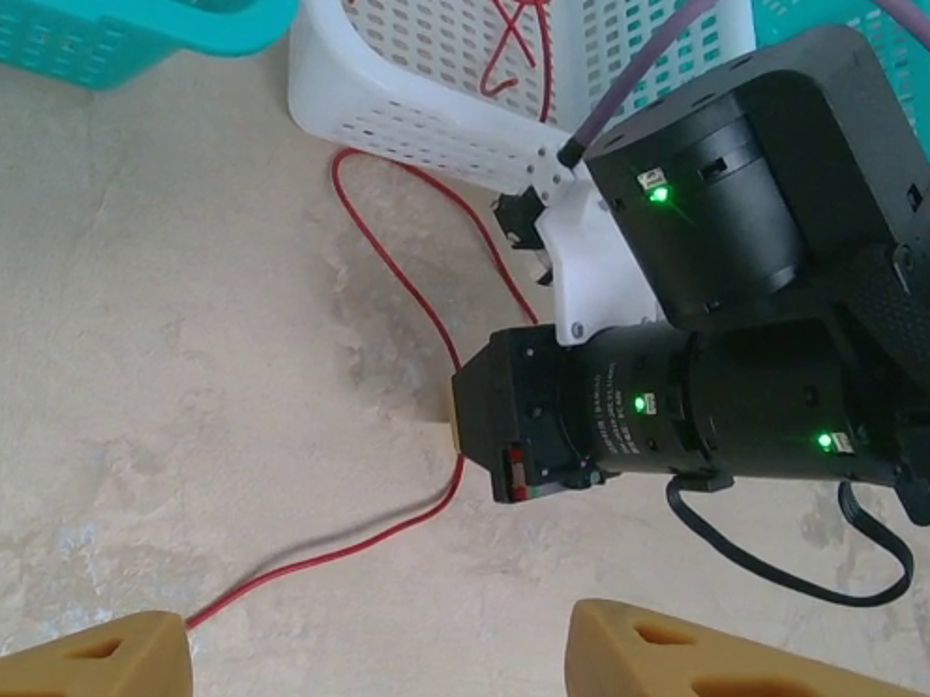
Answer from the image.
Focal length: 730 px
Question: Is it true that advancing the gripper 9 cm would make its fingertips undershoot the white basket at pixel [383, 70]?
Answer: yes

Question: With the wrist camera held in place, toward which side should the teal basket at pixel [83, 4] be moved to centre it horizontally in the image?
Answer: right

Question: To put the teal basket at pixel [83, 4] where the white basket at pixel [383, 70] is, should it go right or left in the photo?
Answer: right

